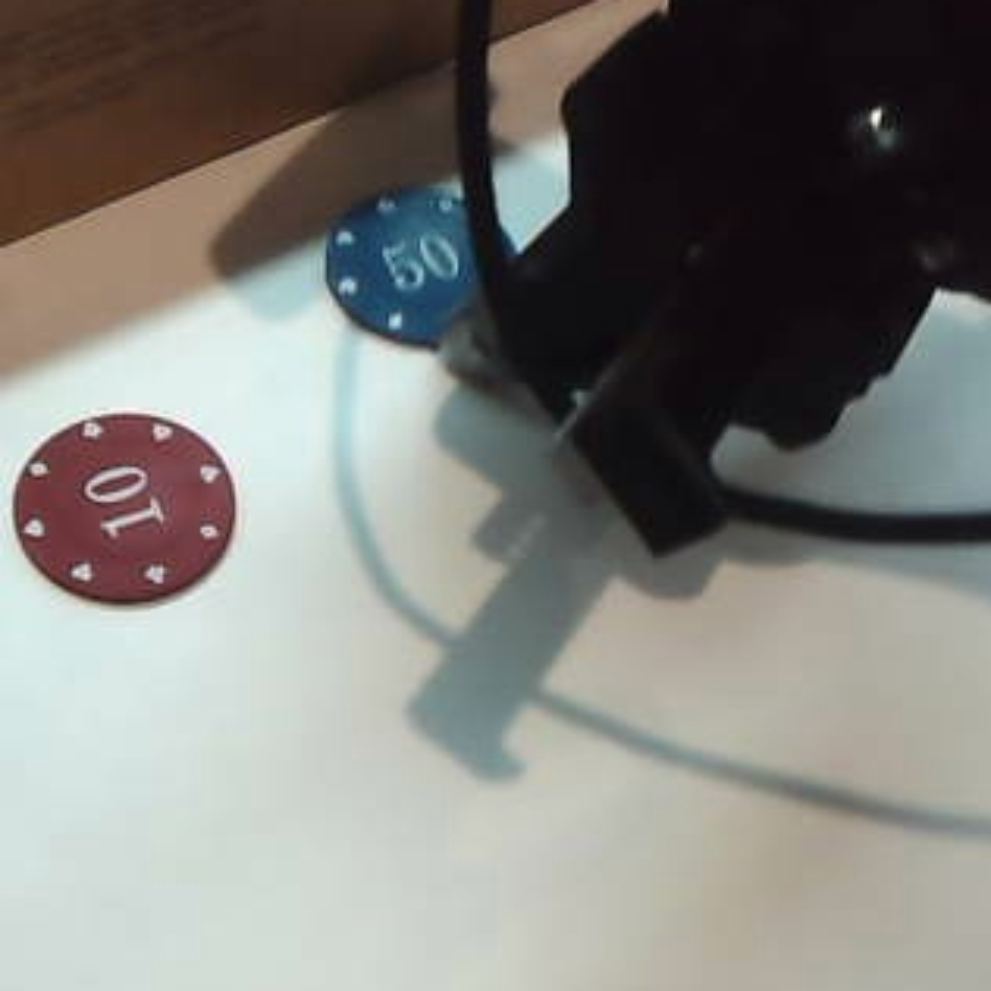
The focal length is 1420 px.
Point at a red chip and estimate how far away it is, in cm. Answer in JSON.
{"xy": [123, 503], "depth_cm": 25.1}
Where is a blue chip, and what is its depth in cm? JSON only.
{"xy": [396, 252], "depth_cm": 28.3}
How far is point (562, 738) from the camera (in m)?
0.239
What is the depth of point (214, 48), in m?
0.272
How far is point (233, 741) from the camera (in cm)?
23.4
